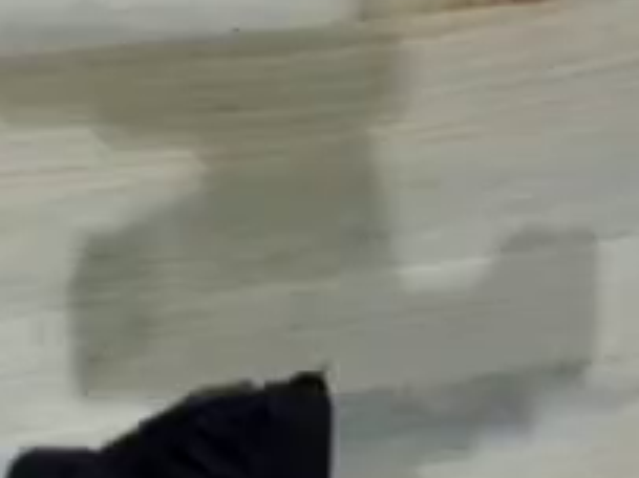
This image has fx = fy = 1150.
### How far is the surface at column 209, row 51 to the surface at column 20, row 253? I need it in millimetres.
Approx. 99 millimetres

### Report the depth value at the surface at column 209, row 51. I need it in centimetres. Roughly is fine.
Approx. 42 centimetres

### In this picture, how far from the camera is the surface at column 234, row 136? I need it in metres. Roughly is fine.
Approx. 0.42 metres

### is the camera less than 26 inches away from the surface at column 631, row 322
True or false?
True

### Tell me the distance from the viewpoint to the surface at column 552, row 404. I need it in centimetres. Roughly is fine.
Approx. 45 centimetres

